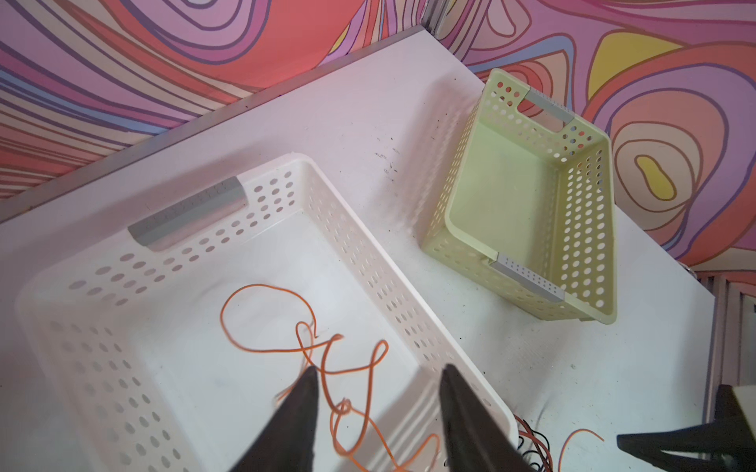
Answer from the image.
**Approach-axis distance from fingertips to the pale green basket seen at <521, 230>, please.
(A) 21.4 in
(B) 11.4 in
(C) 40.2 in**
(B) 11.4 in

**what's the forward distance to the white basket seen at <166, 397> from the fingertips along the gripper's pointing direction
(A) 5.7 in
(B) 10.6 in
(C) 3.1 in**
(C) 3.1 in

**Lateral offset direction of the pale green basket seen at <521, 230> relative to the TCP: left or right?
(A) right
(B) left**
(A) right

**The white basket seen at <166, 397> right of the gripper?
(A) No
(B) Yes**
(A) No

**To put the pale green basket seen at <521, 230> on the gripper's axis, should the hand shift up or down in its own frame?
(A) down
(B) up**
(A) down

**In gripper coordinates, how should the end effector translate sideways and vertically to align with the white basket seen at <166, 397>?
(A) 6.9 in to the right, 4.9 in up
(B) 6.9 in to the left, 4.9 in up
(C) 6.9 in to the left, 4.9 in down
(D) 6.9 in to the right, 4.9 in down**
(C) 6.9 in to the left, 4.9 in down

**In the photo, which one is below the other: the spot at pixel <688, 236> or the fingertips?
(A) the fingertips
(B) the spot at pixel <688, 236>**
(A) the fingertips

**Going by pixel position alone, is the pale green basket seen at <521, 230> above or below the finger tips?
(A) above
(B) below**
(A) above

